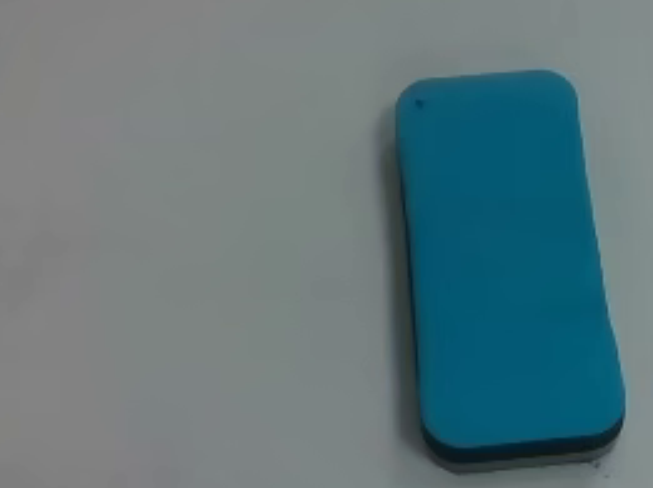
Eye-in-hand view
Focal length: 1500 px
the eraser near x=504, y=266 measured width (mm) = 55
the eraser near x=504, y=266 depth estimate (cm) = 42.9
